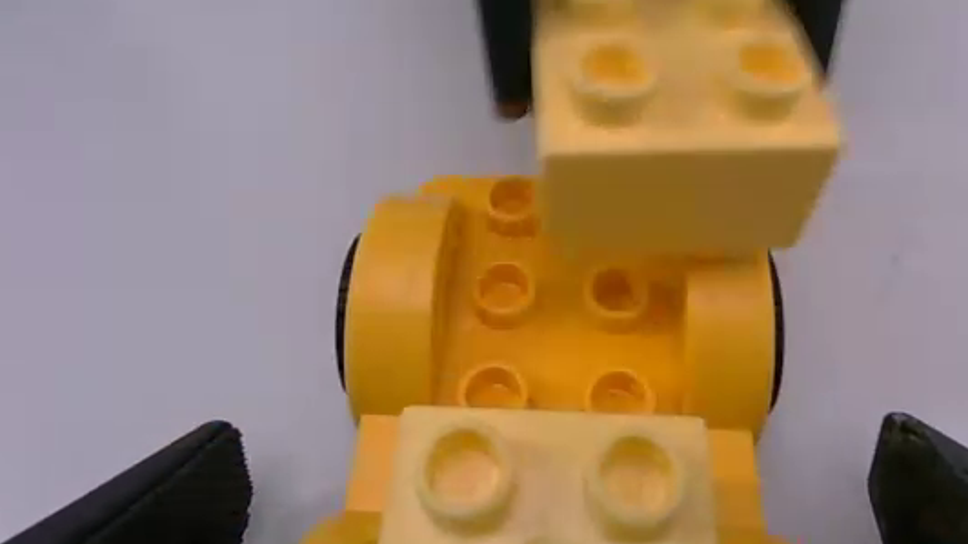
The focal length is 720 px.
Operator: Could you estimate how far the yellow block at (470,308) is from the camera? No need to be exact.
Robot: 10 cm.
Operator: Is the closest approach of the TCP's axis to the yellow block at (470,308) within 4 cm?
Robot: Yes.
